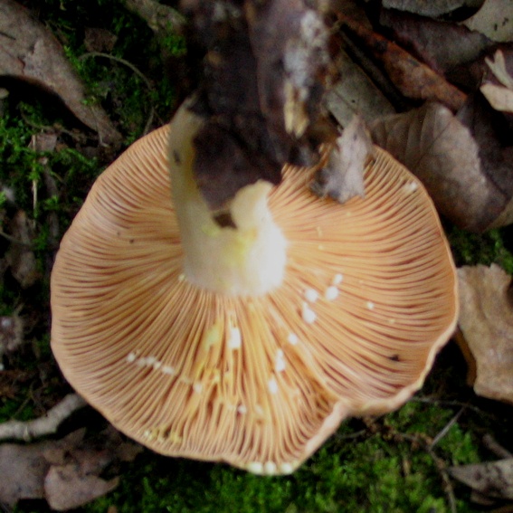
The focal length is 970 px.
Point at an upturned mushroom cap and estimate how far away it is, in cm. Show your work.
Position in the image: (261, 341)
Edges: (52, 327), (456, 303)
Size in the image = sqrt((456 - 52)**2 + (327 - 303)**2) = 405 px
Physical size ~ 8.2 cm
Depth = focal length * physical size / size in the image = 970 * 8.2 / 405 = 19.6 cm
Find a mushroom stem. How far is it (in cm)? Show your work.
Position in the image: (214, 242)
Edges: (171, 122), (260, 294)
Size in the image = sqrt((260 - 171)**2 + (294 - 122)**2) = 194 px
Physical size ~ 3.6 cm
Depth = focal length * physical size / size in the image = 970 * 3.6 / 194 = 18.0 cm
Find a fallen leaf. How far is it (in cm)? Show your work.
Position in the image: (404, 68)
Edges: (338, 17), (459, 108)
Size in the image = sqrt((459 - 338)**2 + (108 - 17)**2) = 151 px
Physical size ~ 3.7 cm
Depth = focal length * physical size / size in the image = 970 * 3.7 / 151 = 23.8 cm
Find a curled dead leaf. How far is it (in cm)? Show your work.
Position in the image: (74, 488)
Edges: (44, 489), (118, 483)
Size in the image = sqrt((118 - 44)**2 + (489 - 483)**2) = 74 px
Physical size ~ 1.5 cm
Depth = focal length * physical size / size in the image = 970 * 1.5 / 74 = 19.7 cm
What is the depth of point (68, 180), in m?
0.237
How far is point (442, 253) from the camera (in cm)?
20.2
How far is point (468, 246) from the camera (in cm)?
23.0
